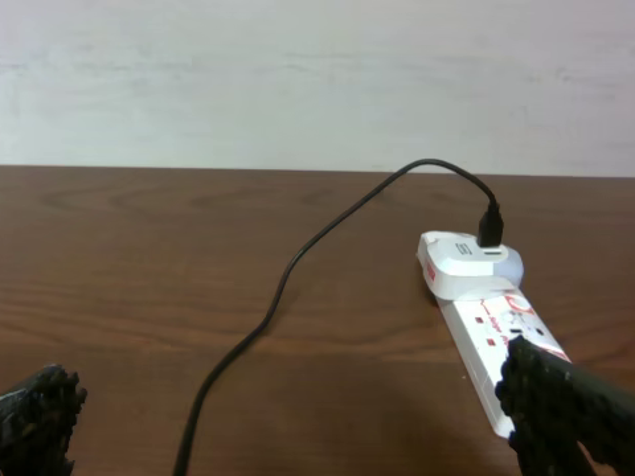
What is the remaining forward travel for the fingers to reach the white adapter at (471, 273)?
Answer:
Approx. 0.208 metres
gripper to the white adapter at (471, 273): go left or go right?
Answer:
Right
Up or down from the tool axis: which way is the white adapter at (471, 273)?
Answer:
Down
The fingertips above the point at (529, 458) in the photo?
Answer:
Yes
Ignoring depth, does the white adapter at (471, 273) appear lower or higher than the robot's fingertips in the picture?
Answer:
Higher
